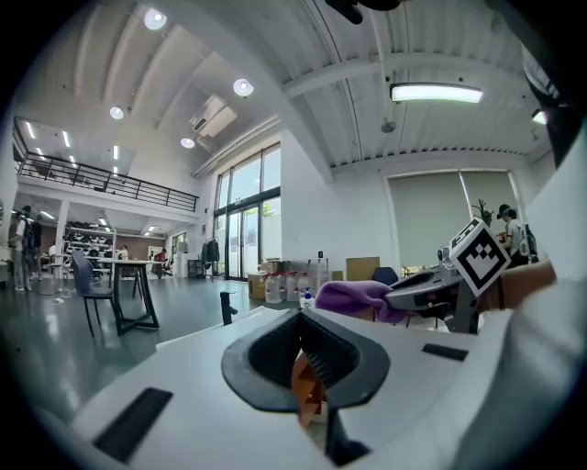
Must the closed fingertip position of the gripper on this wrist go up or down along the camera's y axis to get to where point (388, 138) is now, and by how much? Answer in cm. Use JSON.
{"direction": "up", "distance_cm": 168.1}

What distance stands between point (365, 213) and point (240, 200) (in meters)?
3.77

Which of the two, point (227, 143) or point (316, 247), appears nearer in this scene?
point (316, 247)

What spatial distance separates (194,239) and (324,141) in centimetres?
611.4

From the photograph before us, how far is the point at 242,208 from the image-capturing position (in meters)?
4.37

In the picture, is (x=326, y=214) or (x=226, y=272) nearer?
(x=326, y=214)

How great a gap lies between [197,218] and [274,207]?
13.145ft

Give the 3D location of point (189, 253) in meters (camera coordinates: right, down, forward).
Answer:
(-4.366, 0.640, 4.880)

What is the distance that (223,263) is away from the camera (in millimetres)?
4684

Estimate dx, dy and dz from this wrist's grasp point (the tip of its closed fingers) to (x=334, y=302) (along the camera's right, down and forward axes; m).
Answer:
(0.059, 0.058, 0.113)

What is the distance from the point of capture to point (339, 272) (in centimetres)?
255.6

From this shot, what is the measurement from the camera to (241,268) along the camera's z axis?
420.2cm

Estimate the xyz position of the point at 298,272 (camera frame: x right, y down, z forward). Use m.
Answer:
(0.055, 0.651, 2.610)

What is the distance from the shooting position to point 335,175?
2.70m

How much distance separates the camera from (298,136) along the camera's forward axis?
5.193ft

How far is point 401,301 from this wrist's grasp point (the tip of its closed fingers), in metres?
0.17

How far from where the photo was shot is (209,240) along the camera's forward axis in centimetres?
450.1

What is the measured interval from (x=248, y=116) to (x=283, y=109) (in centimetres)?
371.4

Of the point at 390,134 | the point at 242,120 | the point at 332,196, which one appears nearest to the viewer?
the point at 390,134

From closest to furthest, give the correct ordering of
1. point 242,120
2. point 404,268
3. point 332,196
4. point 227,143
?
point 404,268, point 332,196, point 242,120, point 227,143

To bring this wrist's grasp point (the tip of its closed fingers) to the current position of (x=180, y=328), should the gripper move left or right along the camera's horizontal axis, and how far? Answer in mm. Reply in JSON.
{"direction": "left", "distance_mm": 1333}

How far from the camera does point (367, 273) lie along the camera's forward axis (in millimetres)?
2313

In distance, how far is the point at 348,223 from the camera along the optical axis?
2560mm

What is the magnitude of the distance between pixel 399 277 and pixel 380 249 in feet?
2.00

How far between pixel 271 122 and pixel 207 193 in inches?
148.71

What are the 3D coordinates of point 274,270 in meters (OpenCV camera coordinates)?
(-0.424, 0.651, 2.750)

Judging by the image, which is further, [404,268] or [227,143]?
[227,143]
